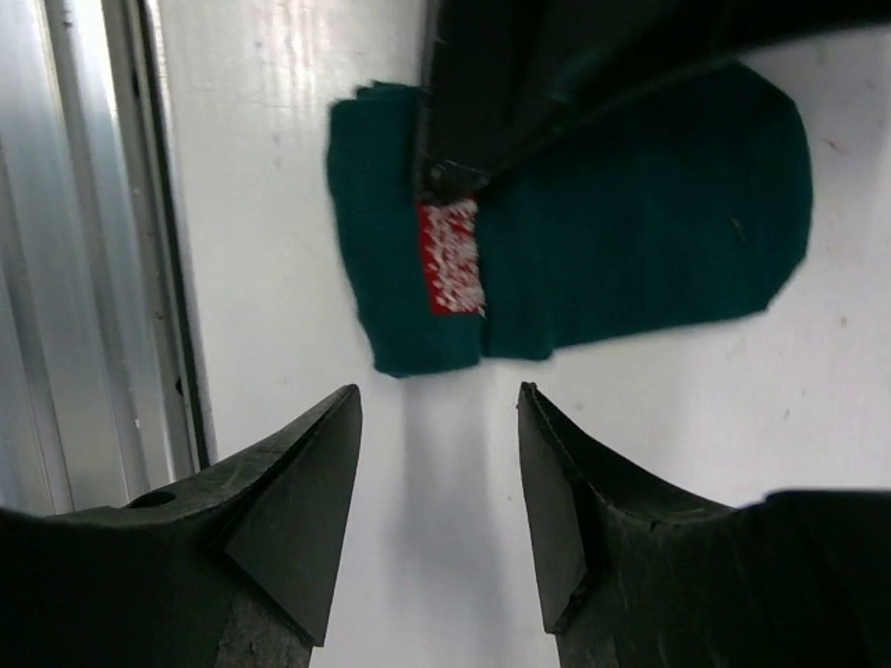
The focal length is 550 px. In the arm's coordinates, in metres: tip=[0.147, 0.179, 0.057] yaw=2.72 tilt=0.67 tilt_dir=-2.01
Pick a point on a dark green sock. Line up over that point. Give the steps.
Dark green sock: pixel (663, 219)
Spot straight below the gripper: (439, 373)
Error right in the image ≈ 0.075 m
Error up in the image ≈ 0.048 m
Image right, in the arm's axes = (cos(yaw), sin(yaw)) = (cos(2.72), sin(2.72)) = (-0.912, 0.409)
Image up, in the arm's axes = (-sin(yaw), cos(yaw)) = (-0.409, -0.912)
Move = error right * image right + error up * image up = 0.075 * (-0.912, 0.409) + 0.048 * (-0.409, -0.912) = (-0.088, -0.013) m
Goal = tip + move = (0.147, 0.179) + (-0.088, -0.013) = (0.059, 0.166) m
Distance to move = sqrt((-0.088)^2 + (-0.013)^2) = 0.089 m
Lined up to begin with (within 0.02 m)? 0.089 >= 0.02, so no
